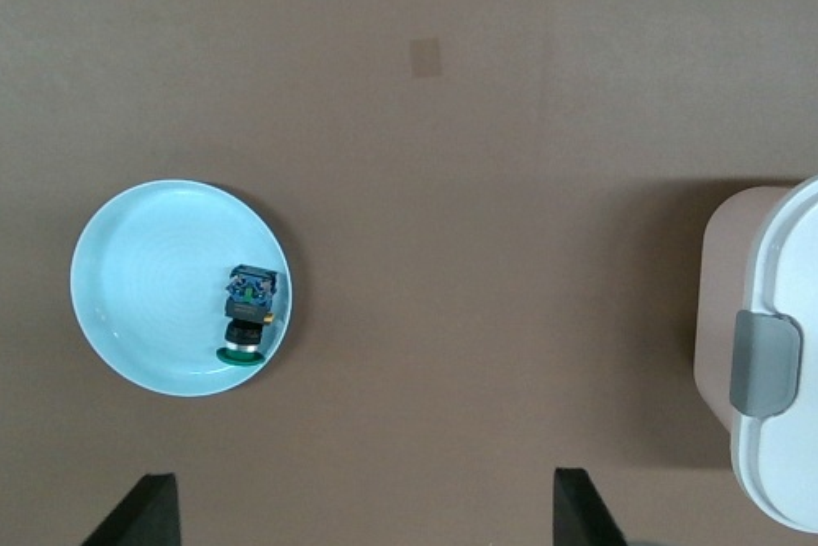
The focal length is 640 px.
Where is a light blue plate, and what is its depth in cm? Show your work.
Location: (159, 251)
Opposite edges: (71, 288), (290, 288)
Size in the image = 290 - 71 = 219 px
True size ≈ 18.4 cm
Depth = focal length · true size / size in the image = 640 · 18.4 / 219 = 53.8 cm
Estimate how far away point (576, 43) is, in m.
0.502
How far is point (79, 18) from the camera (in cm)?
50.7
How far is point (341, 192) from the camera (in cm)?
52.7
